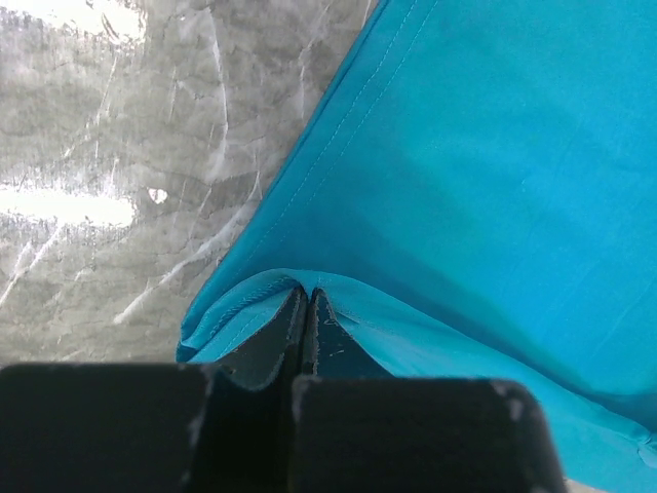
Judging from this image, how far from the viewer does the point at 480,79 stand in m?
0.188

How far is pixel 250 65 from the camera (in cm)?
15.7

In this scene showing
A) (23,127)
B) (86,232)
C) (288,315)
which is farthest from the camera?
(86,232)

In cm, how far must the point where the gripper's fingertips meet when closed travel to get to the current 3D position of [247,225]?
5.6

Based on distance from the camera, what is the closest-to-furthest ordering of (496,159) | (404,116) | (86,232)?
(86,232)
(404,116)
(496,159)

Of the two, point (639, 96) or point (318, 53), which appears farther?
point (639, 96)

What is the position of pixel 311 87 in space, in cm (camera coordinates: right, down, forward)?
(-0.6, -6.8, 16.8)

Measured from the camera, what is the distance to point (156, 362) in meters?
0.204

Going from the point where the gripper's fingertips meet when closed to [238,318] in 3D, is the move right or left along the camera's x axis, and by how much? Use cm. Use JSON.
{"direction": "left", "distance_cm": 3.8}

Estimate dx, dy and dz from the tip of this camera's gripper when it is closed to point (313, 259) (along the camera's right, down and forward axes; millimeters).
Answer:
(-1, -12, 60)

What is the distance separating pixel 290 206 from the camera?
19.1 centimetres

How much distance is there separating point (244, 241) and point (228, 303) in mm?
32

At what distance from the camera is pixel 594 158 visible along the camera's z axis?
0.224m

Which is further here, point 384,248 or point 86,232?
point 384,248

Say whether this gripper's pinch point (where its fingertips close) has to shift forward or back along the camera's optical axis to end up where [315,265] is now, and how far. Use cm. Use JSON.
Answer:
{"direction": "forward", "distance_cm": 6.2}

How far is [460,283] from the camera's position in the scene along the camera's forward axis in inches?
9.47

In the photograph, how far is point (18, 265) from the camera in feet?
0.539

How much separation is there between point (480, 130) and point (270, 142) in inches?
4.14

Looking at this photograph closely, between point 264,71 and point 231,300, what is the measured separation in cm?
10.5

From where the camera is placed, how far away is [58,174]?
0.154m

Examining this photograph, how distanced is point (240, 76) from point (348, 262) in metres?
0.105

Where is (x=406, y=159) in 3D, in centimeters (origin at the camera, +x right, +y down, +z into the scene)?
(3.9, -4.4, 19.6)

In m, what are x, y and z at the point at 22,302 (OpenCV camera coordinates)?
(-0.131, 0.023, 0.171)

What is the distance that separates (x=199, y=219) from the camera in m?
0.178

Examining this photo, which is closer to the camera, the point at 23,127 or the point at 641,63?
the point at 23,127

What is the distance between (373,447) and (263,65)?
158 millimetres

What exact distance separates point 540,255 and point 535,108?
91 millimetres
